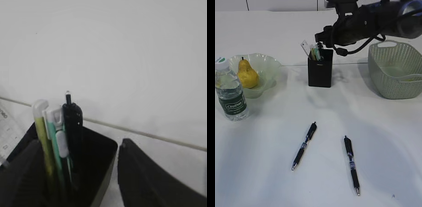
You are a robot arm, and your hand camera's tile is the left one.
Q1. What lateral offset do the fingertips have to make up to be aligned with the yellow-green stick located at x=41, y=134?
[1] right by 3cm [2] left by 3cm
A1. [2] left by 3cm

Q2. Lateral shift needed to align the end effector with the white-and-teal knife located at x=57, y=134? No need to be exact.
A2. Left by 2cm

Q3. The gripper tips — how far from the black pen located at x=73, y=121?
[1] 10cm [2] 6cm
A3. [2] 6cm

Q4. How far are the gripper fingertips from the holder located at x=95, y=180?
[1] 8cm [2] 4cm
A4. [1] 8cm

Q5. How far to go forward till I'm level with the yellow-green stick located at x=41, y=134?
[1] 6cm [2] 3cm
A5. [1] 6cm

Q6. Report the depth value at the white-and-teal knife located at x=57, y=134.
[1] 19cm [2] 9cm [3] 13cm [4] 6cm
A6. [1] 19cm

